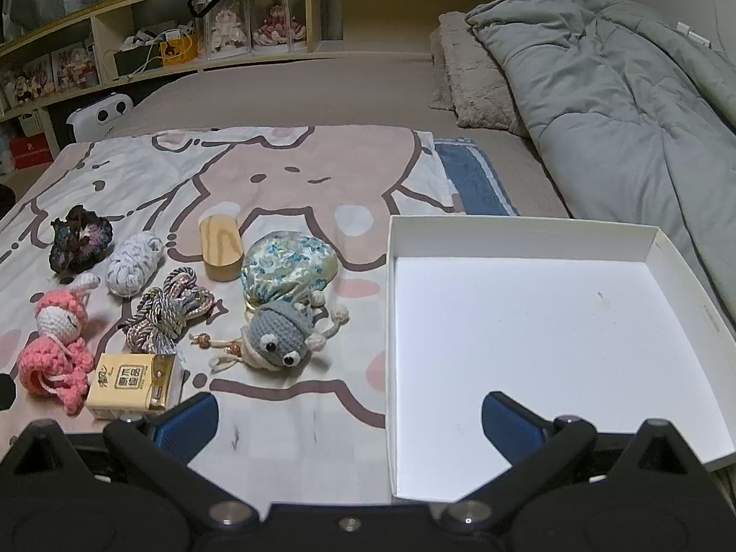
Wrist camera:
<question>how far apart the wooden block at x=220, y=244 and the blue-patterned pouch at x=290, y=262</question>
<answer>approx. 0.090 m</answer>
